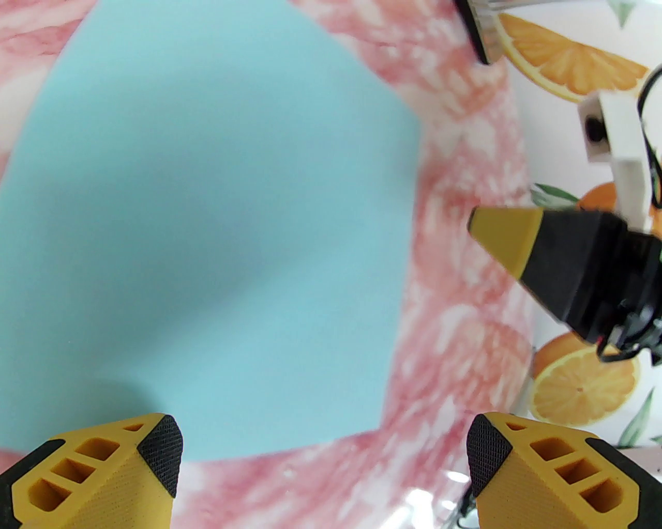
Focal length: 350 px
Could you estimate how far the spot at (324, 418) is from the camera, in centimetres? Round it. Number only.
15
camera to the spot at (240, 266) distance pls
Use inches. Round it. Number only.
5
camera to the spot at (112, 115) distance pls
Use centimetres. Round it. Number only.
8
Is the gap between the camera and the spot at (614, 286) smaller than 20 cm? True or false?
True.
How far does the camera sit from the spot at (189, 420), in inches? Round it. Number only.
4
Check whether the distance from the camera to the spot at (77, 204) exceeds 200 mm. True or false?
False.
